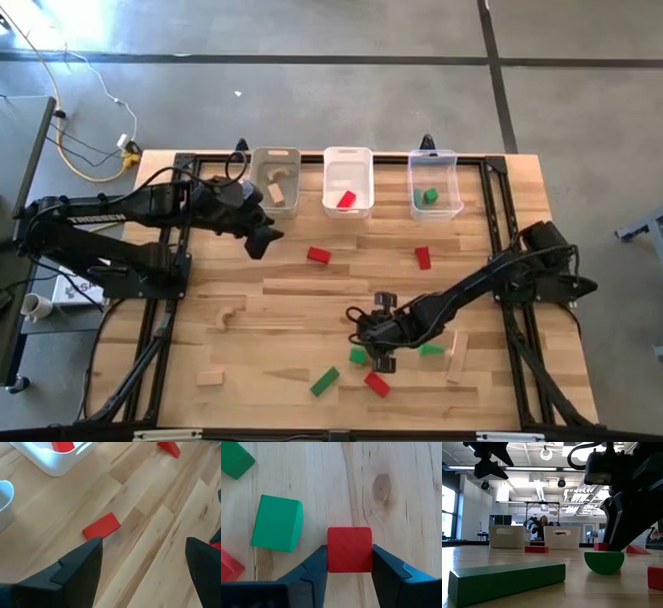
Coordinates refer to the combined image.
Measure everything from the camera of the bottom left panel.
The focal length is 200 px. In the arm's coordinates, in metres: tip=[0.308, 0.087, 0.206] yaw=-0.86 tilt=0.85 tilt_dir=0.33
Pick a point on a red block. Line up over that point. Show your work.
Red block: at (101, 526)
Where the gripper would land: (81, 581)
Gap right in the image ≈ 0.024 m
Gap up in the image ≈ 0.089 m
Image right, in the arm's axes = (cos(yaw), sin(yaw)) = (cos(-0.86), sin(-0.86)) = (0.652, -0.758)
Image up, in the arm's axes = (-sin(yaw), cos(yaw)) = (0.758, 0.652)
Move = gap right × image right + gap up × image up = 0.024 × (0.652, -0.758) + 0.089 × (0.758, 0.652) = (0.083, 0.040) m
Goal = tip + move = (0.308, 0.087) + (0.083, 0.040) = (0.391, 0.127) m
Length of the move = √(0.083² + 0.040²) = 0.092 m
Already lined up (within 0.02 m)? 0.092 ≥ 0.02, so no
